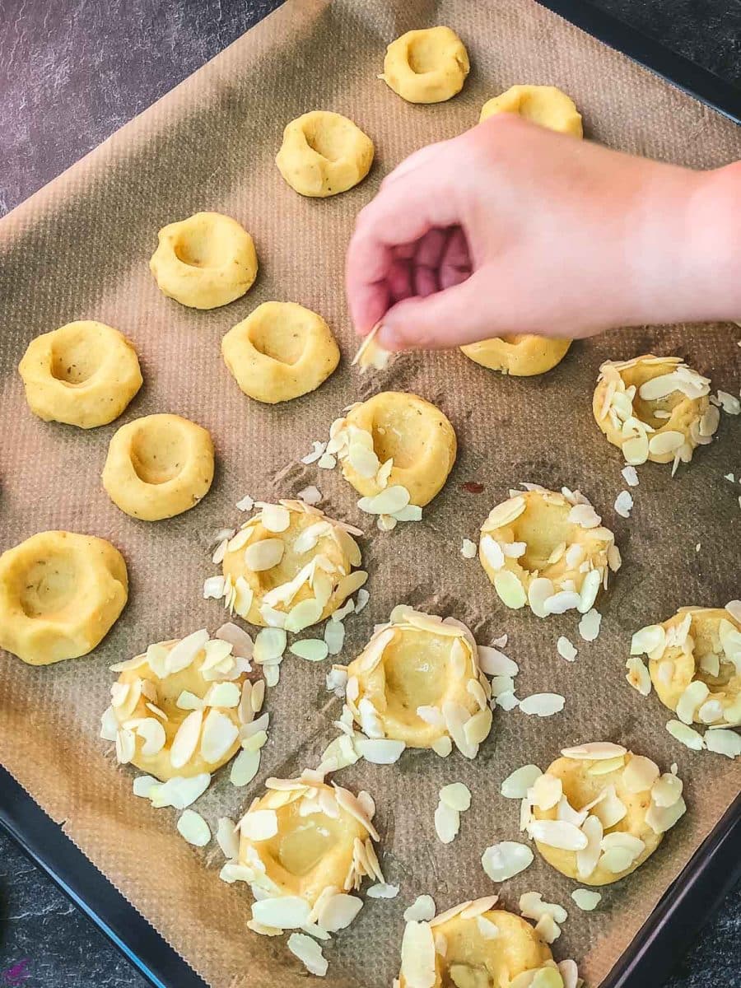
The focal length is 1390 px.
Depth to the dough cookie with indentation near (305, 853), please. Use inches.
~16.2 in
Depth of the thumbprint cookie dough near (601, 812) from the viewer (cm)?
~40.8 cm
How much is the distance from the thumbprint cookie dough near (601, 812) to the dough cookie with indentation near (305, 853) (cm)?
~8.8 cm
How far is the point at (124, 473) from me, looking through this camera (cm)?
~45.6 cm
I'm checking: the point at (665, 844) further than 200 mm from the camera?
Yes
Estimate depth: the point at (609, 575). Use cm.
~44.8 cm
